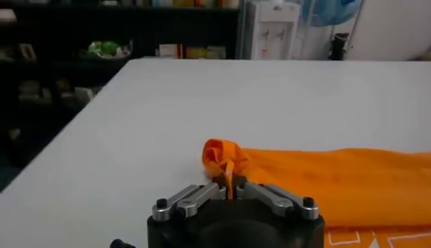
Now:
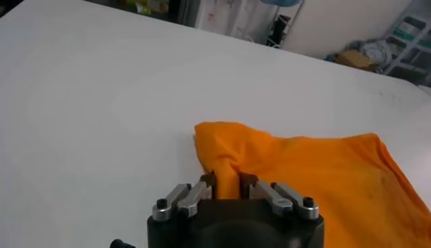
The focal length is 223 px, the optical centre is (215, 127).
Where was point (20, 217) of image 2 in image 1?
[123, 188]
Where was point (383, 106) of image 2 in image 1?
out of view
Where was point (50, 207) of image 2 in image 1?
[139, 183]
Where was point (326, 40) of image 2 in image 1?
[400, 45]
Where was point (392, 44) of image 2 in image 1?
out of view
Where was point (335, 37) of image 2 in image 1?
[412, 39]
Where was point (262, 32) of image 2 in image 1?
[319, 56]
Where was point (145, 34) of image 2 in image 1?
[202, 71]
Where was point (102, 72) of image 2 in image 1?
[171, 101]
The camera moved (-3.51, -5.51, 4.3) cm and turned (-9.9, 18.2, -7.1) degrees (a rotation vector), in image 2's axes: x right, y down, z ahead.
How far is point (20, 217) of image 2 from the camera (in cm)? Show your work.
In image 1: (123, 188)
Lens distortion: small
Without the rotation = (123, 188) rotated by (9.9, -18.2, 7.1) degrees = (22, 138)
Shift in y = 138 - 217 = -79 px
Pixels from centre = 138 - 127 = 11 px
Depth = (focal length * move down - pixels from centre * move ahead) / shift = (223 * (-5.51) - 11 * 4.3) / (-79) = (-1228.73 - 47.3) / (-79) = -1276.03 / (-79) = 16.2 cm
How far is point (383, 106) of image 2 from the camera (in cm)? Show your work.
In image 1: out of view, so can't triangulate
Depth by eye: about 57.0 cm
